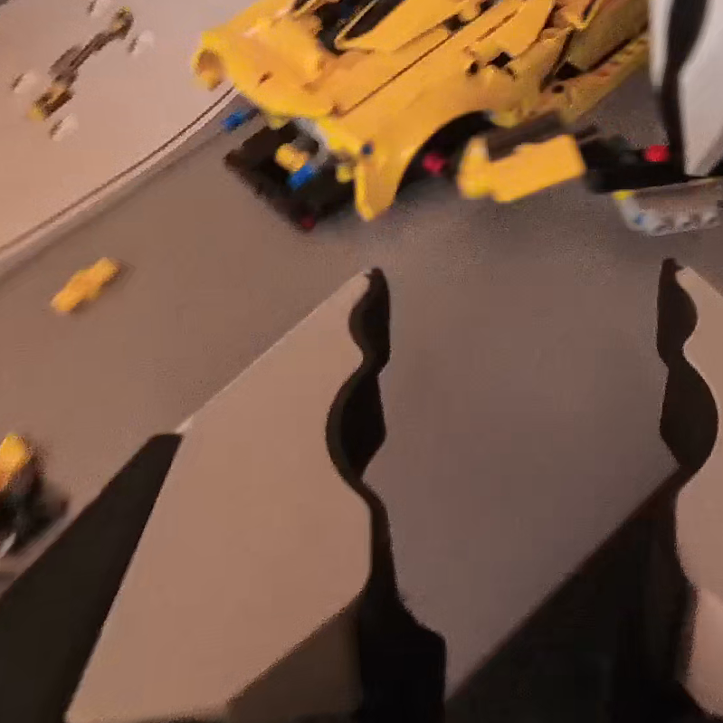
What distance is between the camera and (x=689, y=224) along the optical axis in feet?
0.632

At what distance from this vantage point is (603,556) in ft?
0.571

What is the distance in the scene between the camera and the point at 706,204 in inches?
7.47

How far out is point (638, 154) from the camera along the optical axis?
7.35 inches

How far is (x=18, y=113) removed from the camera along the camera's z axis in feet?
1.284
